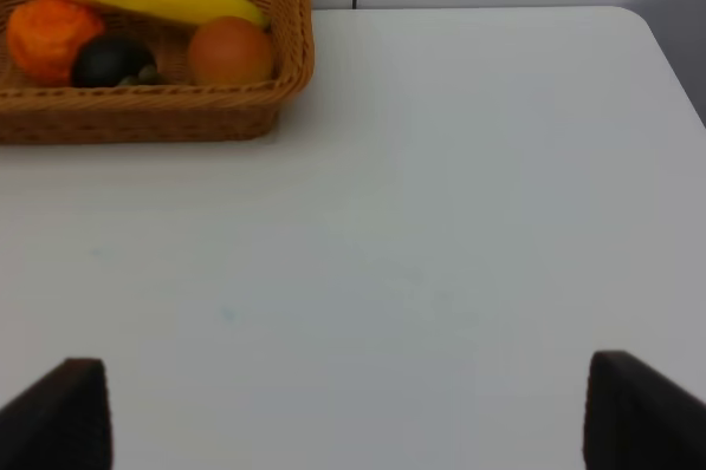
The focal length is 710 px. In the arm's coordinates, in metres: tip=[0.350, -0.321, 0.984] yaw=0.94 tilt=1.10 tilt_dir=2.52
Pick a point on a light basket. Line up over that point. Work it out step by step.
Light basket: at (128, 117)
Where the gripper would land: below the image
Offset right in the image ≈ -0.143 m
Offset up in the image ≈ 0.320 m
Image right, in the arm's axes = (cos(yaw), sin(yaw)) = (cos(0.94), sin(0.94)) = (0.590, 0.808)
Image up, in the arm's axes = (-sin(yaw), cos(yaw)) = (-0.808, 0.590)
Move = offset right · image right + offset up · image up = -0.143 · (0.590, 0.808) + 0.320 · (-0.808, 0.590) = (-0.343, 0.073) m
Goal = tip + move = (0.350, -0.321) + (-0.343, 0.073) = (0.007, -0.248) m
Distance to move = √((-0.343)² + 0.073²) = 0.351 m
Lined up already (within 0.02 m)? 0.351 ≥ 0.02, so no
